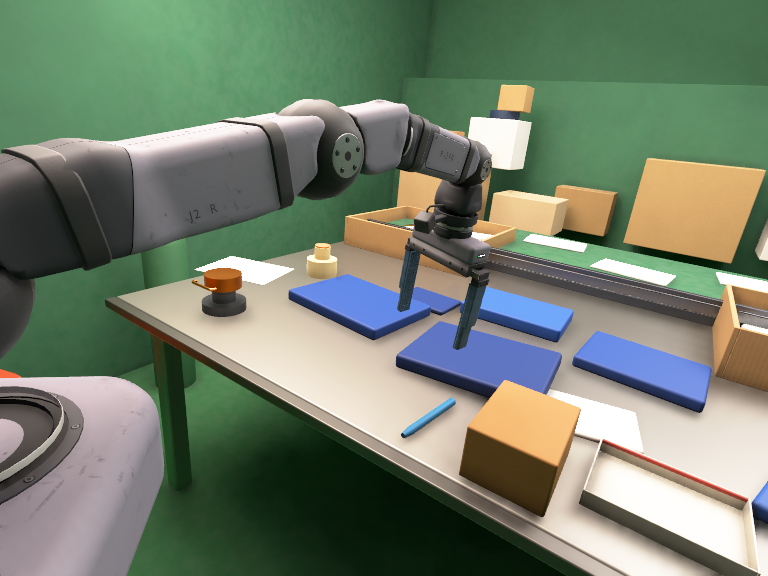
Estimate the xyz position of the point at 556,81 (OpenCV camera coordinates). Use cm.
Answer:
(109.0, -130.5, 277.5)

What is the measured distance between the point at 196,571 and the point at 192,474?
0.394 meters

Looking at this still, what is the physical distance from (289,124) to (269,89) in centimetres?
233.1

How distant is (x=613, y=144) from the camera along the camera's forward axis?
105.54 inches

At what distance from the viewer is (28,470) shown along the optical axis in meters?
0.261

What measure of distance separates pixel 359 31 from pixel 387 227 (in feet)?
5.682

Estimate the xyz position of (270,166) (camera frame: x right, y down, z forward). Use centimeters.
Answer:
(-8.9, -9.5, 34.5)

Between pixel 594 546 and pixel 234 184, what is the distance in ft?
2.199

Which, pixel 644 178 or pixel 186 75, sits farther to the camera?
pixel 644 178

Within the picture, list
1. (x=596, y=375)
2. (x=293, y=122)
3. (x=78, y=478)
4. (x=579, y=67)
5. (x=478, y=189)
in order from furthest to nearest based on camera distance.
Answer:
(x=579, y=67) → (x=596, y=375) → (x=478, y=189) → (x=293, y=122) → (x=78, y=478)

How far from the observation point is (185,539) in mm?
1359

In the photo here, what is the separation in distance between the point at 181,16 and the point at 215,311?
151.9 centimetres

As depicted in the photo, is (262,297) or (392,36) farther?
(392,36)

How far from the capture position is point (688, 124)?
245.2 centimetres

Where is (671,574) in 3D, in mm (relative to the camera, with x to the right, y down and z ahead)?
(386, 385, 590)

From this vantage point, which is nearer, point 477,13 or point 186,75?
point 186,75

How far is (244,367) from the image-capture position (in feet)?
3.225

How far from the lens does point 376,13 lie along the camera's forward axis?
2.940m

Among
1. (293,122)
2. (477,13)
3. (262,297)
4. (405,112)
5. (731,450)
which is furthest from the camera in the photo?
(477,13)

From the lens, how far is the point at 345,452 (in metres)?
1.775

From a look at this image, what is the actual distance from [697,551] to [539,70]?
10.564ft

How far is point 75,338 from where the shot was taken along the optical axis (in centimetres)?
192.7

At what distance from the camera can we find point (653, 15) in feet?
8.798
